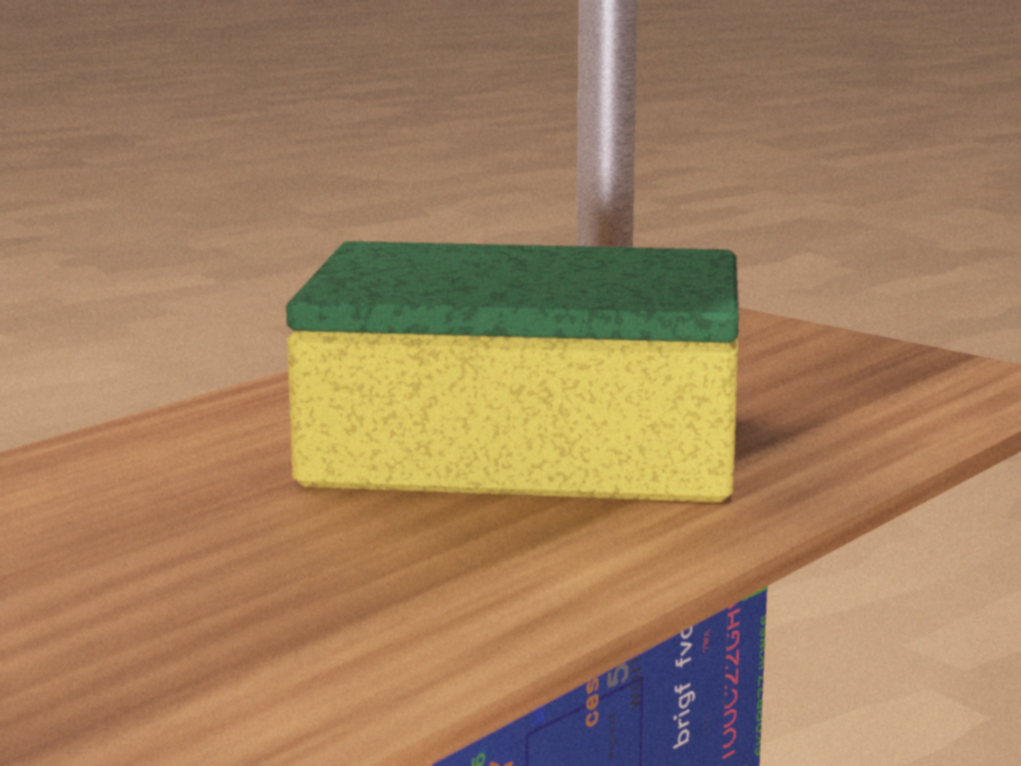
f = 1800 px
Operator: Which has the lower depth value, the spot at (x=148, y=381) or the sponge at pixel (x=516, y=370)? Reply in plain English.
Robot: That would be the sponge at pixel (x=516, y=370).
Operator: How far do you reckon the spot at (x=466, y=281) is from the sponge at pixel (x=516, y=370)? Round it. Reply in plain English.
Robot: That's roughly 1 inch.
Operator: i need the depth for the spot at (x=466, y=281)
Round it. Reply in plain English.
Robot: Roughly 15 inches from the viewpoint.
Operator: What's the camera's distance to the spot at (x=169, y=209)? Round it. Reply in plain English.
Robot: 74 inches from the camera.
